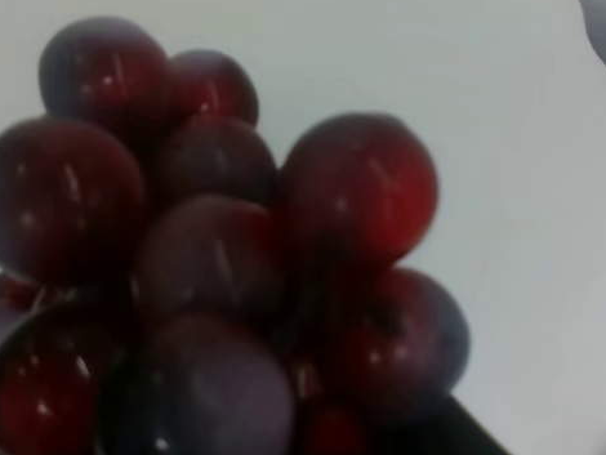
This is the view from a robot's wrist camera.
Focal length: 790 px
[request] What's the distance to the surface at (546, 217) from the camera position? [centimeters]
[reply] 38.9
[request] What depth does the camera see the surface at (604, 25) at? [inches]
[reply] 18.0
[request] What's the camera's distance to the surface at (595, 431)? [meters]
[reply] 0.339
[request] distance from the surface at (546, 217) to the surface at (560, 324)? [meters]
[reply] 0.055
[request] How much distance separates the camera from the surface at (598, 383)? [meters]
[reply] 0.351
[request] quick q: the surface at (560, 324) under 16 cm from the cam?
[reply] no
